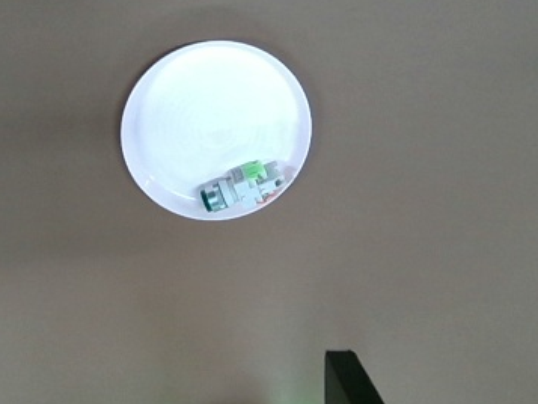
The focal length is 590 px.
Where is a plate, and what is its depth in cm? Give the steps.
Location: (216, 106)
Opposite edges: (121, 130), (311, 130)
Size in pixels = 311 − 121 = 190 px
True size ≈ 18.5 cm
Depth = focal length × true size / size in pixels = 590 × 18.5 / 190 = 57.4 cm
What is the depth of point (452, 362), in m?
0.712
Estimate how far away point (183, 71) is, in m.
0.549
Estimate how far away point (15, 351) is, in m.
0.666
